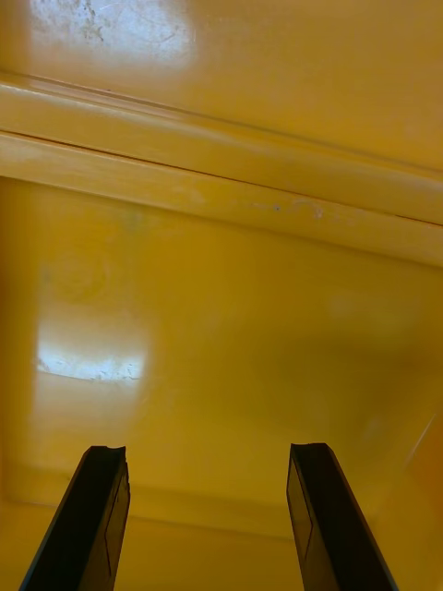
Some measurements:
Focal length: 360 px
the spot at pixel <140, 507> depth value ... 29.2 centimeters
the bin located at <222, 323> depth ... 22.4 centimeters
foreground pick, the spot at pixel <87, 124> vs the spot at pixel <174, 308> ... the spot at pixel <87, 124>
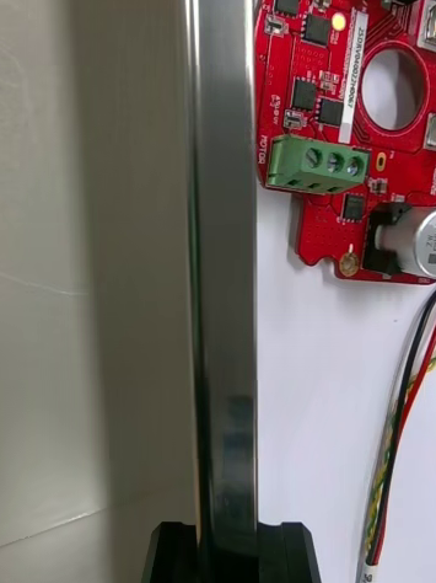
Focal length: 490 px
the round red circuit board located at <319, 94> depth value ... 10.5 centimeters
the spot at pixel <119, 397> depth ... 11.0 centimeters
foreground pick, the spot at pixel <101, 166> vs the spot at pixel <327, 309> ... the spot at pixel <101, 166>
